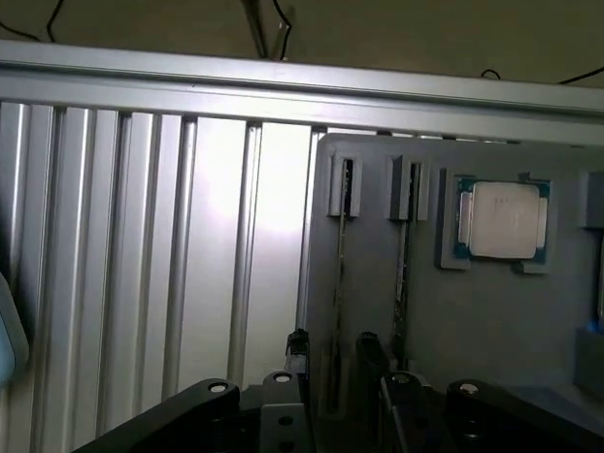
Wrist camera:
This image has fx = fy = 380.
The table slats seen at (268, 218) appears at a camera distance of 23 centimetres.
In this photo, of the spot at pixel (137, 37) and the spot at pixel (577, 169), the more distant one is the spot at pixel (137, 37).
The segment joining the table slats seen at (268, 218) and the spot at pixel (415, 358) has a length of 12 centimetres.
